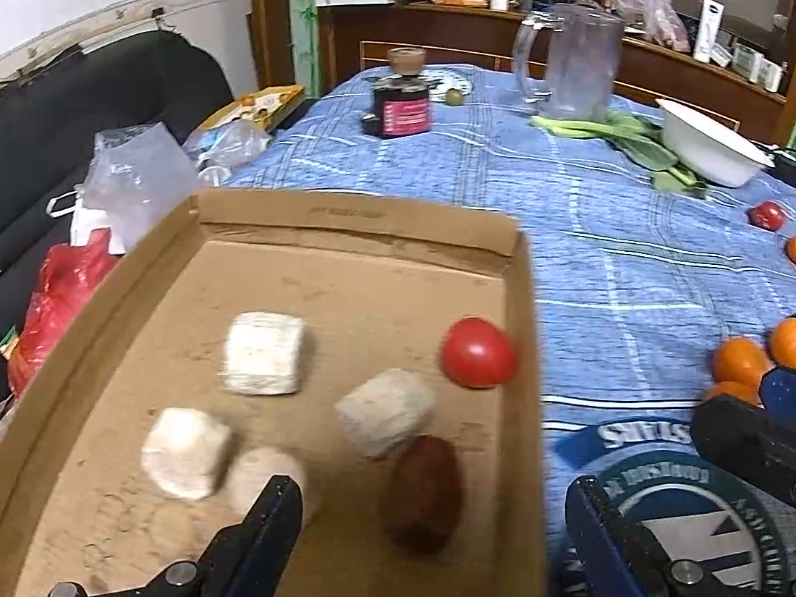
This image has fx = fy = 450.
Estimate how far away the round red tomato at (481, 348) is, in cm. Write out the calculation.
Real size ≈ 3.0 cm
Endpoints: (464, 388), (493, 323)
Apparent size = √((493 - 464)² + (388 - 323)²) = 71 px
Depth = focal length × real size / apparent size = 450 × 3.0 / 71 = 19.0 cm
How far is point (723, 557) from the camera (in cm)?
15.0
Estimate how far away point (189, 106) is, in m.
0.88
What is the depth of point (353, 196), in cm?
23.0
